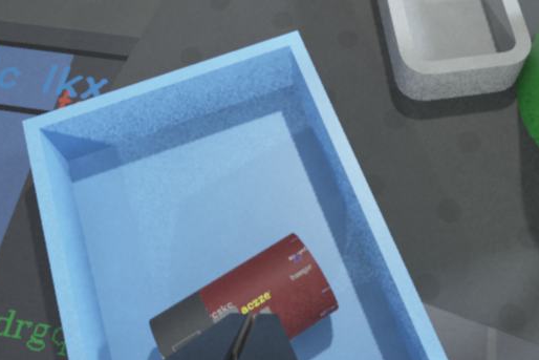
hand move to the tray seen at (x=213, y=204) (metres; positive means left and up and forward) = +0.031, +0.014, +0.113
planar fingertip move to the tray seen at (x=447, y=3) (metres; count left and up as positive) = -0.076, +0.106
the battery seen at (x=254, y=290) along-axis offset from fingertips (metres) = 0.063
